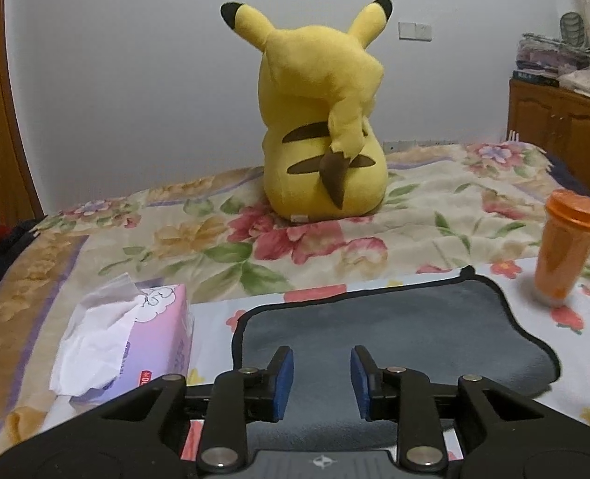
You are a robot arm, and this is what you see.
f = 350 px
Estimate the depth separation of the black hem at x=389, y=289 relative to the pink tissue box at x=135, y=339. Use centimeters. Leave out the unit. 12.0
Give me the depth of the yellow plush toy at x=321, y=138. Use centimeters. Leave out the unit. 57.4
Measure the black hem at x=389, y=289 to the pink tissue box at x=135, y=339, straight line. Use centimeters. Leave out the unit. 28.7
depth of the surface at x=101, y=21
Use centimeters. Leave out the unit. 117.1
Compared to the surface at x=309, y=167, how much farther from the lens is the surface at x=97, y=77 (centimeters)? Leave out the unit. 72.1
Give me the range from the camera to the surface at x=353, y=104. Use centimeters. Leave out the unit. 52.2
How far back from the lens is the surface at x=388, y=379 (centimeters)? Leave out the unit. 9.5
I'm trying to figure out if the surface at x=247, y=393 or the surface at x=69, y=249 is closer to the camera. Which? surface at x=247, y=393
